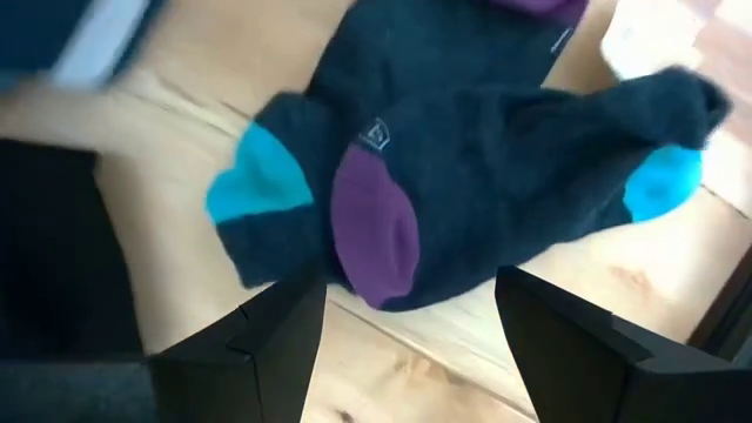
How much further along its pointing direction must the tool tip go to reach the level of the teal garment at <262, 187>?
The teal garment at <262, 187>: 40 mm.
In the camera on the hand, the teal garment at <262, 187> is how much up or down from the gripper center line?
Move 16 mm up.
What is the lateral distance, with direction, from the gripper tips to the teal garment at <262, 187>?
54 mm to the left, more or less.
